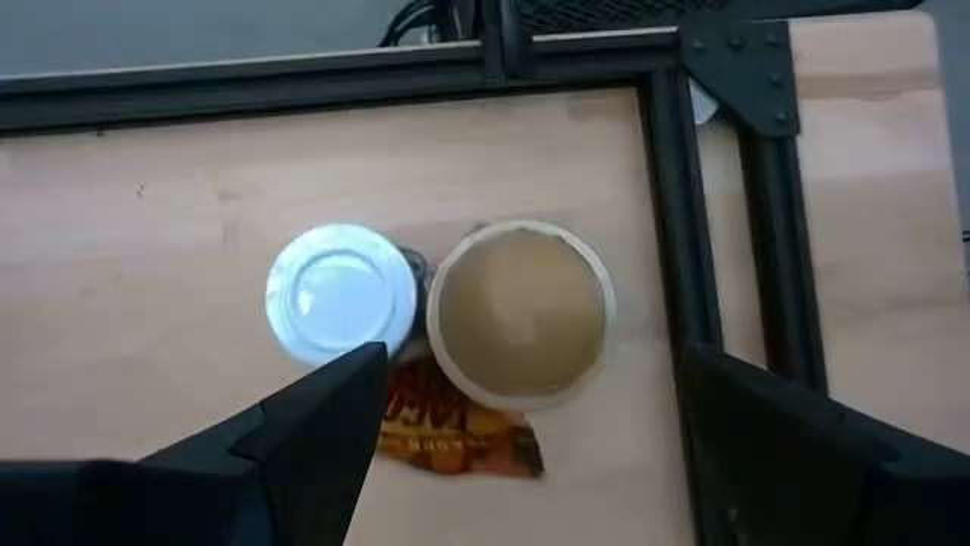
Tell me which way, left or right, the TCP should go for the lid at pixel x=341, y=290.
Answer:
left
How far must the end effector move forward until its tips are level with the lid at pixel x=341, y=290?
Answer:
1.6 inches
